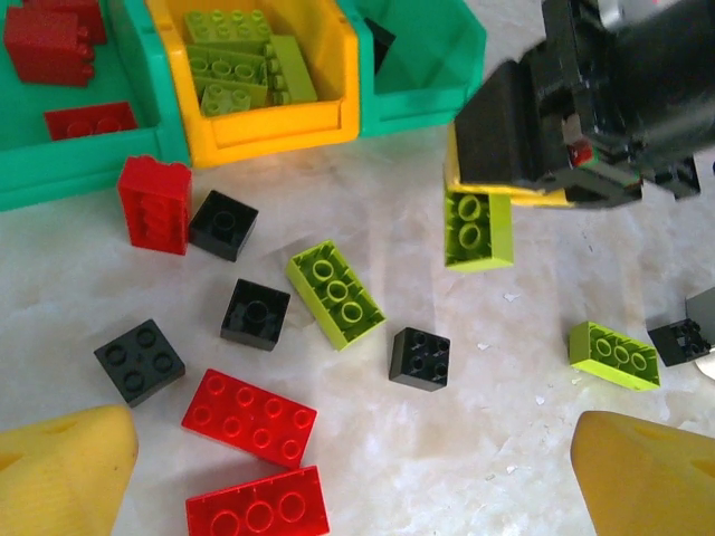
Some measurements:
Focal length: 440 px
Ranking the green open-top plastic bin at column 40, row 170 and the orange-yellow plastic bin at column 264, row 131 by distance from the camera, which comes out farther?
The more distant is the orange-yellow plastic bin.
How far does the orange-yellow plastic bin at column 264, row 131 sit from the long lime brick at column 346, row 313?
Approximately 12.8 centimetres.
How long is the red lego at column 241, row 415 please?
Maybe 6.2 centimetres.
